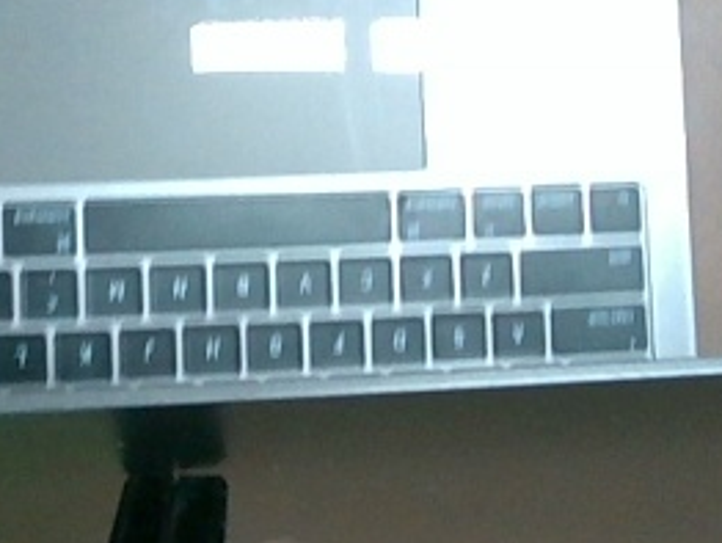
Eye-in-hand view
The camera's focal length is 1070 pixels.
**depth from camera for the surface at (494, 417)
Give it in cm.**
17.1 cm

**How far does the camera sit from the surface at (92, 516), in cm?**
31.4 cm

**I'd like to know the distance between the surface at (494, 417) and the surface at (621, 390). Give it in cm.**
2.1 cm

**How far away does the surface at (566, 500) sit from the point where this was shot, in cm?**
34.6 cm

